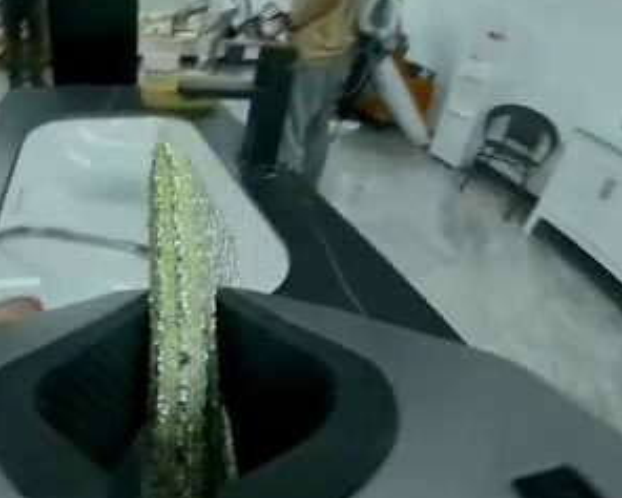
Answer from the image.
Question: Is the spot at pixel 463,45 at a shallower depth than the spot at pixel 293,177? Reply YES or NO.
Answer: NO

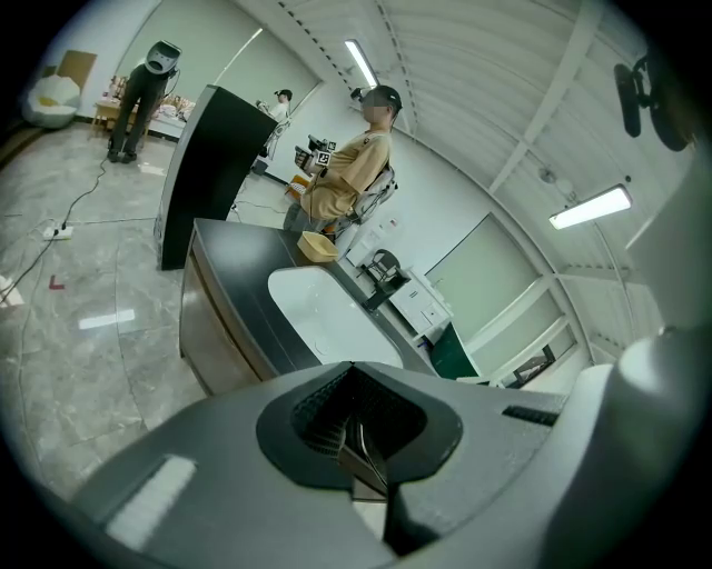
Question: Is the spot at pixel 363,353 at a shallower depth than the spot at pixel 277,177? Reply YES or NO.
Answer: YES

